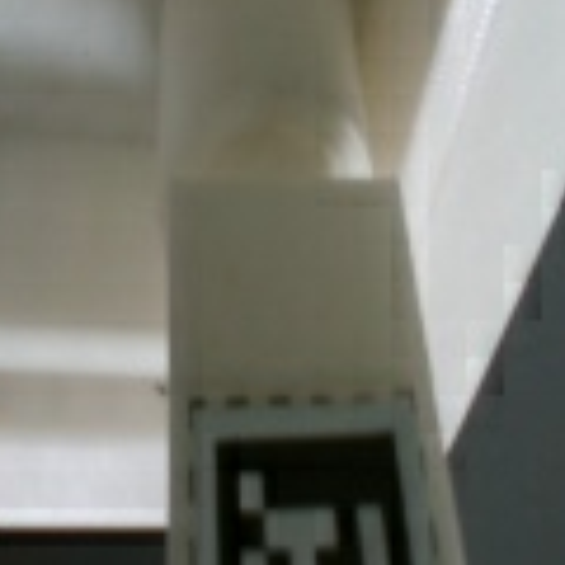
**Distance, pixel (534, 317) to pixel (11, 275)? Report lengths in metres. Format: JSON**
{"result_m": 0.126}

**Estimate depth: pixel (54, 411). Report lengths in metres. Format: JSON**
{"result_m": 0.132}

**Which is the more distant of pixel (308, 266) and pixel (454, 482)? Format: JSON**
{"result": "pixel (454, 482)"}

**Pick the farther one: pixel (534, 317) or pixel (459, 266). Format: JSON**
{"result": "pixel (534, 317)"}

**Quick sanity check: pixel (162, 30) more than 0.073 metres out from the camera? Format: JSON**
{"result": true}

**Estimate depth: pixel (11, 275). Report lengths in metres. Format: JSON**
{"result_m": 0.124}

